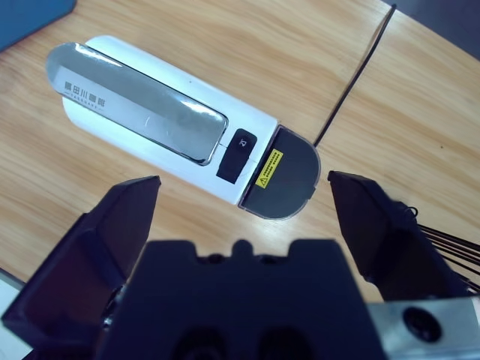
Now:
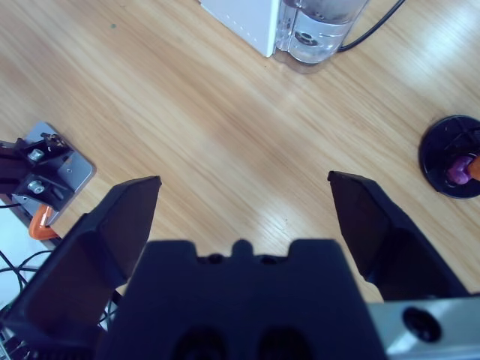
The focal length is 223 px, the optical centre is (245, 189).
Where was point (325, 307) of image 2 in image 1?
on the gripper
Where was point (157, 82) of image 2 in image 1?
[165, 224]
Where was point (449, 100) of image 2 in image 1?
hidden
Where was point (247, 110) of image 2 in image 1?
[234, 230]
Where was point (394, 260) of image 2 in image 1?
on the gripper
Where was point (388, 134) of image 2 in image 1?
[333, 224]
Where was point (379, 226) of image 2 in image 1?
on the gripper
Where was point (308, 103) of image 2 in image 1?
hidden
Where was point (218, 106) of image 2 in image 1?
[213, 231]
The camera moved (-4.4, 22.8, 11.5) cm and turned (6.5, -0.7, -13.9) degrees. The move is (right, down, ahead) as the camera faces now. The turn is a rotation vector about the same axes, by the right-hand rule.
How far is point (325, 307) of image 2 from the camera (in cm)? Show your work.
Same point in image 1: it moves with the camera, so can't triangulate
Depth by eye ~ 4.3 cm
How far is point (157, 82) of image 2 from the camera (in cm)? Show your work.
Same point in image 1: (165, 224)
Lens distortion: small
Without the rotation = (165, 224) rotated by (-6.5, 0.7, 13.9) degrees = (157, 230)
Disparity in y = 230 - 82 = 148 px
Pixels from centre = 230 - 189 = 41 px
Depth = (focal length * move down - pixels from centre * move ahead) / disparity = (223 * 22.8 - 41 * 11.5) / 148 = (5084.4 - 471.5) / 148 = 4612.9 / 148 = 31.2 cm
